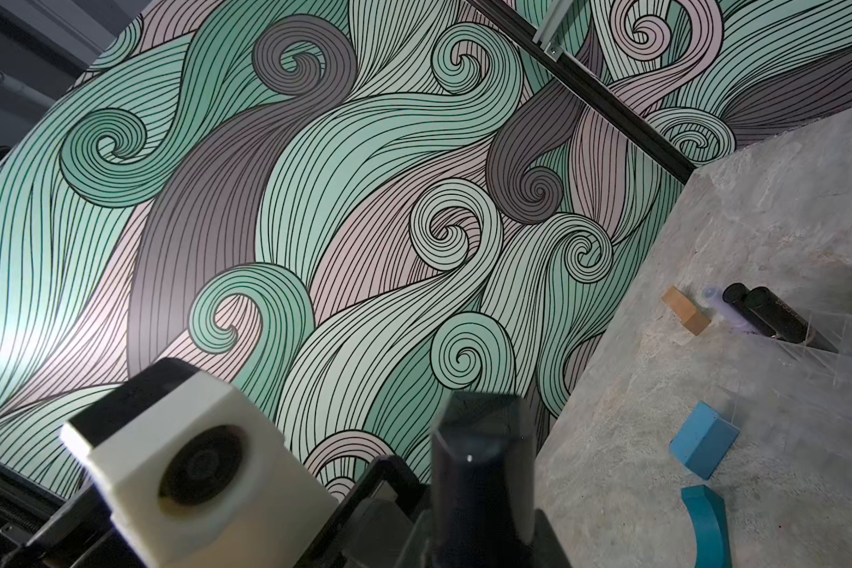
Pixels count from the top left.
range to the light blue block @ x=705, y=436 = 32.2 cm.
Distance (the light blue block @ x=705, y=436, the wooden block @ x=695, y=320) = 15.1 cm.
